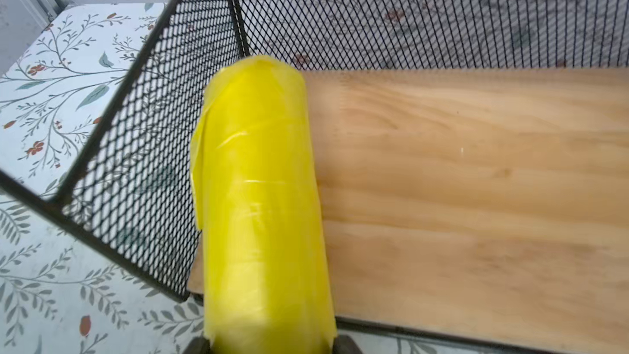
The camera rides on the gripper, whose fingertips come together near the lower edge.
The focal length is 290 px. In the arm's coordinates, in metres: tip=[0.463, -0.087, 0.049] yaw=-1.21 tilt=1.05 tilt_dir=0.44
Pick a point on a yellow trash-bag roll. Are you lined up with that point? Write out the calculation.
Yellow trash-bag roll: pixel (268, 302)
Spot straight below the gripper: (278, 351)
Error right in the picture ≈ -0.001 m
Error up in the picture ≈ 0.010 m
Picture right, in the arm's axes = (cos(yaw), sin(yaw)) = (cos(-1.21), sin(-1.21)) = (0.353, -0.936)
Picture up, in the arm's axes = (-sin(yaw), cos(yaw)) = (0.936, 0.353)
Move = error right × picture right + error up × picture up = -0.001 × (0.353, -0.936) + 0.010 × (0.936, 0.353) = (0.009, 0.004) m
New position = tip + move = (0.463, -0.087) + (0.009, 0.004) = (0.472, -0.083) m
Length of the move = √(0.009² + 0.004²) = 0.010 m
Lined up (within 0.02 m)? 0.010 < 0.02, so yes
